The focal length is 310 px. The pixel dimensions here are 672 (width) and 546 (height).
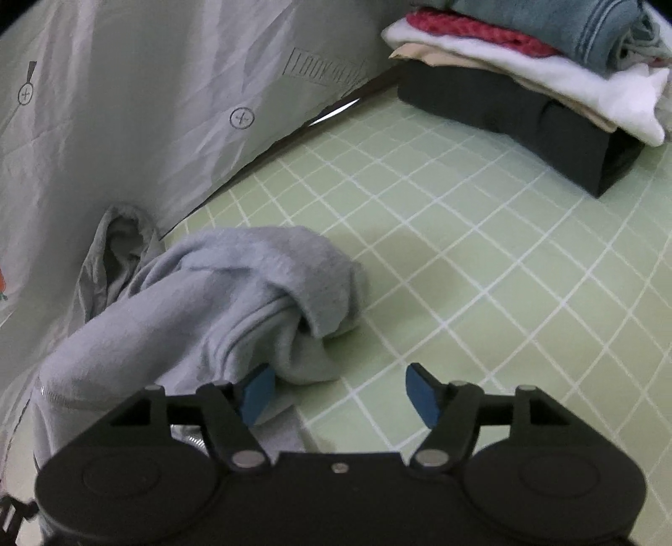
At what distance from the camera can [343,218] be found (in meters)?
0.285

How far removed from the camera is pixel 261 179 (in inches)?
14.54

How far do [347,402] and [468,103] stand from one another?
30.1cm

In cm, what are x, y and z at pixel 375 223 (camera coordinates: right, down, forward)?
(2.8, -6.0, 26.9)

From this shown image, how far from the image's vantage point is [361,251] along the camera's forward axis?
0.845 ft

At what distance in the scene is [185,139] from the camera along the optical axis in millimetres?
314

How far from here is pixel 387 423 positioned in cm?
18.1

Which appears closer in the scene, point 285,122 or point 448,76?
point 448,76

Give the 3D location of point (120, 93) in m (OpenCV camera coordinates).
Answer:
(-0.248, -0.222, 0.227)

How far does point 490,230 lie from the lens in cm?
22.8

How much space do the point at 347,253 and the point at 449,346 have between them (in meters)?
0.115

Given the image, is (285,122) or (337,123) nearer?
(285,122)

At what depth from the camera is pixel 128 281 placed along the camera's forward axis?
356 mm

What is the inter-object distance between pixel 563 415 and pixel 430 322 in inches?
5.59

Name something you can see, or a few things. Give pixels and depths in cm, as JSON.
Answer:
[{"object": "mat", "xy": [483, 273], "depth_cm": 21.2}, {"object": "garment", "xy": [189, 301], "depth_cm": 16.5}]

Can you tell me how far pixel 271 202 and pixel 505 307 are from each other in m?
0.263

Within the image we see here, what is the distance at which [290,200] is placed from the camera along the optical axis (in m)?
0.325

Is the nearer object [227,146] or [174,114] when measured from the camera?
[174,114]
